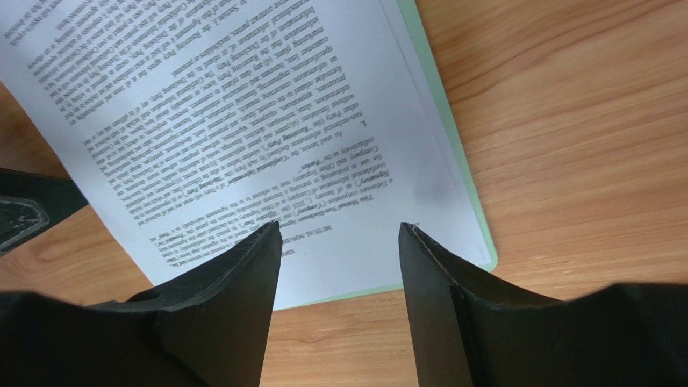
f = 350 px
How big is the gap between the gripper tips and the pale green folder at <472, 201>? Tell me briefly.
The fingertips are 6.5 centimeters from the pale green folder at <472, 201>.

